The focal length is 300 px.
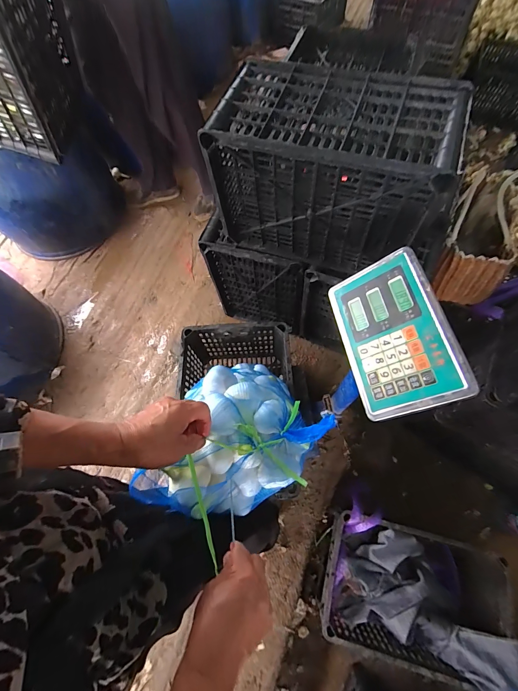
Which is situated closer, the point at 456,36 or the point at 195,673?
the point at 195,673

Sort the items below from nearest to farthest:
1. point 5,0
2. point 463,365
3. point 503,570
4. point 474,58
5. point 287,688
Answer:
point 463,365
point 5,0
point 503,570
point 287,688
point 474,58

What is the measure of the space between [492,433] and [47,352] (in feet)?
5.05

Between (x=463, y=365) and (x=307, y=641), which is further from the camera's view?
(x=307, y=641)

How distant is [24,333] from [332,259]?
1.11 m

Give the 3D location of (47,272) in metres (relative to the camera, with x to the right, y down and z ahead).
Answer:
(-0.969, -0.335, 1.375)

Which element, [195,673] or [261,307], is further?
[261,307]

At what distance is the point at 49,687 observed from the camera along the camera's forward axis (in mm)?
220

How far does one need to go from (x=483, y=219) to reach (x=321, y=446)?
850 millimetres

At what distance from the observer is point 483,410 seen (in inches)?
29.96

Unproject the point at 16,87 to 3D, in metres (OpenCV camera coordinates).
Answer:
(-0.611, -0.650, 0.756)

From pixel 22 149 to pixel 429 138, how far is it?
45.35 inches

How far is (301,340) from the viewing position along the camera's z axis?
1.17 metres

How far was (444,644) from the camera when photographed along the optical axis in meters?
0.77

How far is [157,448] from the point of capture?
30.7 cm

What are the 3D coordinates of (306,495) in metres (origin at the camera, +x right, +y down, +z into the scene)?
(0.152, 0.482, 0.966)

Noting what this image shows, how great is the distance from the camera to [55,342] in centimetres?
120.7

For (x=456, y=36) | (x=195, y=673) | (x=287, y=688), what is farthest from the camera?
(x=456, y=36)

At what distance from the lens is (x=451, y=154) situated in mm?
466

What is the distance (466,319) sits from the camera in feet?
3.93

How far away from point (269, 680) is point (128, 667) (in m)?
0.86

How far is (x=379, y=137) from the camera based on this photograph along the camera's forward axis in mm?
515

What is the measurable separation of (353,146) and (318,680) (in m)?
1.41
